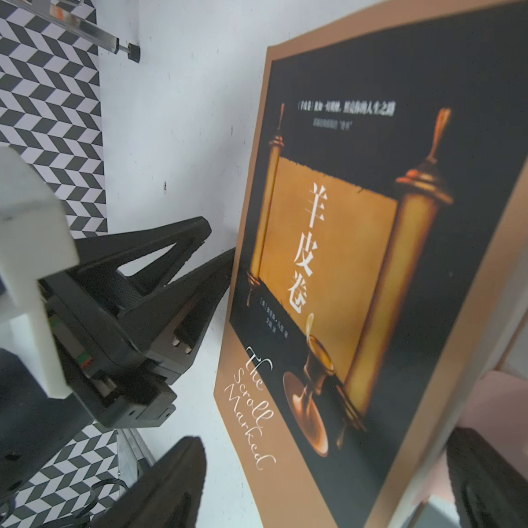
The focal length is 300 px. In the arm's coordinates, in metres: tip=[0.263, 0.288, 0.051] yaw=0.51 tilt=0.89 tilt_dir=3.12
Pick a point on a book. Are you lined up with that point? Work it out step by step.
Book: at (443, 119)
Spot straight below the gripper: (334, 415)
Error right in the image ≈ 0.037 m
Error up in the image ≈ 0.087 m
Image right, in the arm's axes = (cos(yaw), sin(yaw)) = (cos(0.51), sin(0.51)) = (0.873, 0.488)
Image up, in the arm's axes = (-sin(yaw), cos(yaw)) = (-0.488, 0.873)
Move = error right * image right + error up * image up = 0.037 * (0.873, 0.488) + 0.087 * (-0.488, 0.873) = (-0.010, 0.094) m
Target = tip + move = (0.263, 0.288) + (-0.010, 0.094) = (0.253, 0.382) m
Distance to move = sqrt((-0.010)^2 + 0.094^2) = 0.095 m
Lined up (within 0.02 m)? 0.095 >= 0.02, so no
